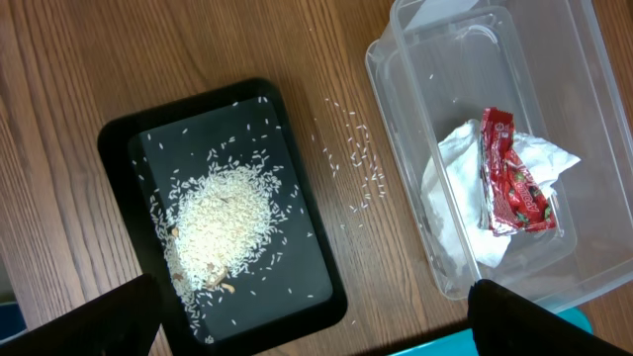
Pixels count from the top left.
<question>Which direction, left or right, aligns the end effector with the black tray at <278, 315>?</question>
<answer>left</answer>
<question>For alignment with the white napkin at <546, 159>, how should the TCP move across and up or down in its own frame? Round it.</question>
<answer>right by 25cm and down by 6cm</answer>
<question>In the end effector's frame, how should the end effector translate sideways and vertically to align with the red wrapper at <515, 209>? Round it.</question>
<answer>right by 21cm and down by 10cm</answer>
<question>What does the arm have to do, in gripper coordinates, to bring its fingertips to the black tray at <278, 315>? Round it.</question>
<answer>left by 5cm, down by 23cm and forward by 19cm</answer>
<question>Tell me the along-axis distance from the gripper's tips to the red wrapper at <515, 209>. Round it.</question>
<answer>21cm</answer>
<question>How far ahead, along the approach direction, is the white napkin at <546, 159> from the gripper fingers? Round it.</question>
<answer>25cm</answer>
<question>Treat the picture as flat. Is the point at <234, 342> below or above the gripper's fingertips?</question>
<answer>below</answer>
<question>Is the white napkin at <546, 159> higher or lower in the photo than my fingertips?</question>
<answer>higher</answer>
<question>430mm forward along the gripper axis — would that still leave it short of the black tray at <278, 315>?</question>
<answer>no</answer>
